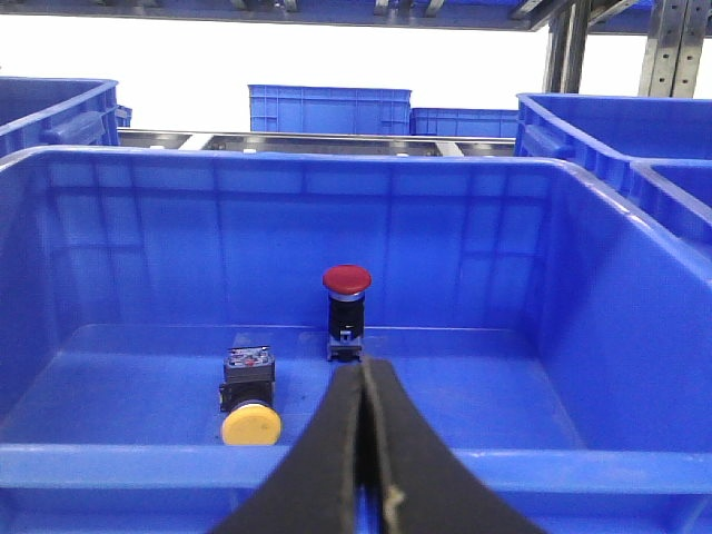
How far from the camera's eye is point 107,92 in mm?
689

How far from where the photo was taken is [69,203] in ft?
1.441

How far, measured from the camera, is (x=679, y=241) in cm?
30.0

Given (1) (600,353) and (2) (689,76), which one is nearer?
(1) (600,353)

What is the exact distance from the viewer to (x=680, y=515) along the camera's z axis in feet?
0.584

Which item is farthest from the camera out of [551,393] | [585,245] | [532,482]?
[551,393]

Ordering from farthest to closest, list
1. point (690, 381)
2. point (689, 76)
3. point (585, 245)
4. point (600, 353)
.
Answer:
1. point (689, 76)
2. point (585, 245)
3. point (600, 353)
4. point (690, 381)

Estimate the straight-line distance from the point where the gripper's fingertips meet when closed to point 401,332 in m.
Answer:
0.383

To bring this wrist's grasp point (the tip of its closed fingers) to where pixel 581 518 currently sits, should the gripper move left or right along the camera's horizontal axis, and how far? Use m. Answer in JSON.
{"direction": "right", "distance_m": 0.071}

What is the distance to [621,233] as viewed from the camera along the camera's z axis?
1.125 feet

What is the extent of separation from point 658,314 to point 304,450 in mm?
281

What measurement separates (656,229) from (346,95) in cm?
127.6

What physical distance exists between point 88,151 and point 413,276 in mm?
279

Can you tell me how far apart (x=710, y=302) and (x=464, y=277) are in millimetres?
229

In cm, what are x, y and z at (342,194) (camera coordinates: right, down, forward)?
(-0.8, -4.9, 44.1)

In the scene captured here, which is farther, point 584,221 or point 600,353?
point 584,221

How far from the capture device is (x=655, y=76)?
4.667 feet

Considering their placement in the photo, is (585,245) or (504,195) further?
(504,195)

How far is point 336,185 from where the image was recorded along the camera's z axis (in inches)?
17.21

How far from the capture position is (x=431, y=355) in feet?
1.532

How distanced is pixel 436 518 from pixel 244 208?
15.66 inches

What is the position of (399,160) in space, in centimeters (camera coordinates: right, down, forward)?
(3.7, -7.4, 43.3)

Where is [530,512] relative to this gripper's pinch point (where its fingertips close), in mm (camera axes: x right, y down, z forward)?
(54, 51, 60)

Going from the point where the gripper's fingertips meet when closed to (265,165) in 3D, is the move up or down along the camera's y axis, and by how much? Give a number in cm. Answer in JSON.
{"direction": "up", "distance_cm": 10.2}

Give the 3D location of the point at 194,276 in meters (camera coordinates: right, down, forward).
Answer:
(-0.136, 0.019, 0.470)

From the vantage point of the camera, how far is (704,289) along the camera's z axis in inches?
10.46

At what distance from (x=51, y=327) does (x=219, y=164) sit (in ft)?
0.626
